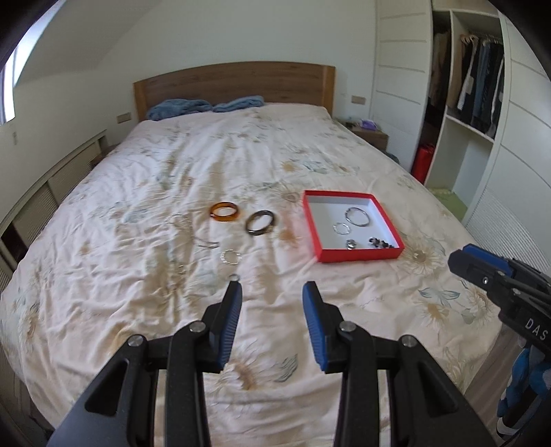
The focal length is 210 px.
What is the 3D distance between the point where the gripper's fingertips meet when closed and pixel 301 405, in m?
0.22

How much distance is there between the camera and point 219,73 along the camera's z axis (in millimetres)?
1411

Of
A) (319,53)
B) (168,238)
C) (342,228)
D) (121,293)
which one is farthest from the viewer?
(319,53)

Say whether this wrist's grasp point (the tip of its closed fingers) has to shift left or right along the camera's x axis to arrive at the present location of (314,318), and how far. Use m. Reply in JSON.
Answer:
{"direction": "right", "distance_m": 0.019}

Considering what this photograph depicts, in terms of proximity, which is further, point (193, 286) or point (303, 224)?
point (303, 224)

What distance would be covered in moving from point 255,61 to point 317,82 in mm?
606

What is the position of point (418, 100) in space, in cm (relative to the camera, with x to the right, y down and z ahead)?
(117.0, -105.1, 115.0)

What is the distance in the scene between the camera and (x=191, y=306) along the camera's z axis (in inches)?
13.08

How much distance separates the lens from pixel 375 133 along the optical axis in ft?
5.43

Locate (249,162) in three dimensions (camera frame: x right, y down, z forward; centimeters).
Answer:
(-8.8, -25.8, 75.7)

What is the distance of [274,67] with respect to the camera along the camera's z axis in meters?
1.45

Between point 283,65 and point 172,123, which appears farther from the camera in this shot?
point 283,65

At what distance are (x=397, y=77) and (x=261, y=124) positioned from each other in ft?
4.60

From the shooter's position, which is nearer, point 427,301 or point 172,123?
point 427,301

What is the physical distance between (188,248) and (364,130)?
6.172 ft

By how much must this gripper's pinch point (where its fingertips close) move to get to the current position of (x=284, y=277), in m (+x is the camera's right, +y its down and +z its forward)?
(0.023, 0.053, 0.263)

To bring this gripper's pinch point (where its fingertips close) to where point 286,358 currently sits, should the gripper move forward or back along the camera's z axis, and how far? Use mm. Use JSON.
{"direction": "forward", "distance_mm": 131}

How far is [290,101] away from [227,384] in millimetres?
2027

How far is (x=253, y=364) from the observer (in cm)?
25.0

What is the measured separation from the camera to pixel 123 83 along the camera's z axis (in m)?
1.23

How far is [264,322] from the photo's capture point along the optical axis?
31.0cm

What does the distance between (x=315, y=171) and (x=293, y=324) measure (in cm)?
54.3

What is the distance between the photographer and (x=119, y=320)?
26.6 cm

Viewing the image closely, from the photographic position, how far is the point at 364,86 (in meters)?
1.66

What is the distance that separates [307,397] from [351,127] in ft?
6.67

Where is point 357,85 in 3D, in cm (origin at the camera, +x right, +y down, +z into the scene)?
(87.1, -149.4, 165.1)

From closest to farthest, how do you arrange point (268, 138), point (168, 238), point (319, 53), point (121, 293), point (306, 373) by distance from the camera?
1. point (306, 373)
2. point (121, 293)
3. point (168, 238)
4. point (268, 138)
5. point (319, 53)
